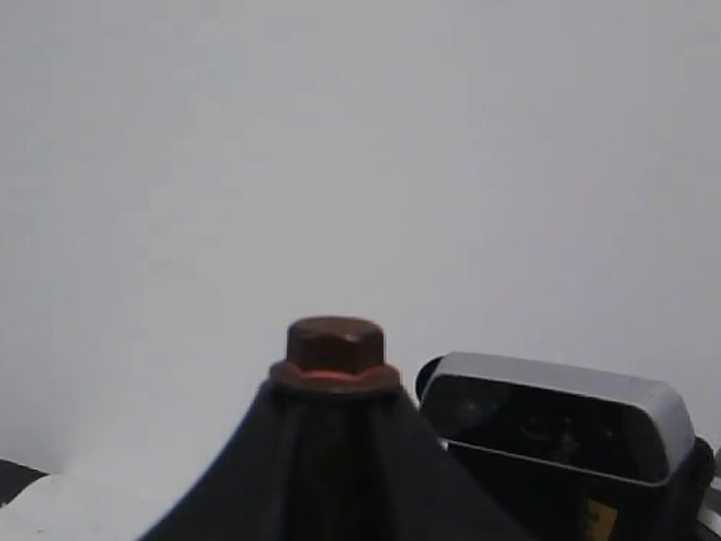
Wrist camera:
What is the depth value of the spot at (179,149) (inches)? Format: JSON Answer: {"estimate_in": 28.4}
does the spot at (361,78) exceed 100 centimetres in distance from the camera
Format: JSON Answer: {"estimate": false}
